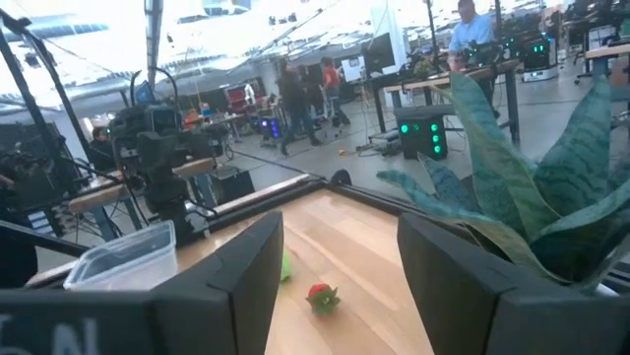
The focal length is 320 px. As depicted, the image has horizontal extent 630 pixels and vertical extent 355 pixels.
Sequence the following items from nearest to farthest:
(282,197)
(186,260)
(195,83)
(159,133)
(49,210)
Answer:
(159,133), (186,260), (282,197), (49,210), (195,83)

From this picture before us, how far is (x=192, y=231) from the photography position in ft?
2.391

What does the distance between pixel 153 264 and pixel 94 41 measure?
521.4cm

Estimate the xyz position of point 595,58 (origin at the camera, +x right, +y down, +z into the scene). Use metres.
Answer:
(2.111, -0.874, 2.387)

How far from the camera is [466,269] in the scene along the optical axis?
0.220 ft

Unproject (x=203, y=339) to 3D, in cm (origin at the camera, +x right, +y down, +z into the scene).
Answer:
(-1.6, 2.4, 4.7)

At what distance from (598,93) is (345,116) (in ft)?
16.815

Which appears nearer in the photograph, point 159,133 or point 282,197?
point 159,133

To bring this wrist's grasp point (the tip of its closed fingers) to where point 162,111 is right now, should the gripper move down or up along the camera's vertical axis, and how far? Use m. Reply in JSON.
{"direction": "up", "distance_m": 0.135}

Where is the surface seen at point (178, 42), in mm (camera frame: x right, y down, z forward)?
(-2100, -2049, 4935)

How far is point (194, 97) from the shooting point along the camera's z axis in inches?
201.80

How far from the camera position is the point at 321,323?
37.4 cm

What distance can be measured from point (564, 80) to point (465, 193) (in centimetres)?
492.9

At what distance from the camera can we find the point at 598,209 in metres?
0.147

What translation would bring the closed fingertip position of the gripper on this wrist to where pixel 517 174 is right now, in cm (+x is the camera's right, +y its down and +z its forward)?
(10.5, -1.9, 7.2)

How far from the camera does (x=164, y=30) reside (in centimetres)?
487.7

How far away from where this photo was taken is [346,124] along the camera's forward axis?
517.3 cm

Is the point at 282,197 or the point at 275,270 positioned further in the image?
the point at 282,197

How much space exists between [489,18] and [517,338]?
13.299ft

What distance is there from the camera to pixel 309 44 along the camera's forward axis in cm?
512.5

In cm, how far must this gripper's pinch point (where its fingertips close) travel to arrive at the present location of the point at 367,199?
57.7

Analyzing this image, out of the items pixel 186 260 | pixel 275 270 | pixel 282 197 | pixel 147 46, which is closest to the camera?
pixel 275 270

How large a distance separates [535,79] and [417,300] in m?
5.337

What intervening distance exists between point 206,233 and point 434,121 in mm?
3189

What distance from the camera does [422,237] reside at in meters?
0.086

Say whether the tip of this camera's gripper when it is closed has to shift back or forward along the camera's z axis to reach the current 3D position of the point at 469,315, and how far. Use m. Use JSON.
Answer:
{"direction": "back", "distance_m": 0.042}

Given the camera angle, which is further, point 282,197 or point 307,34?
point 307,34
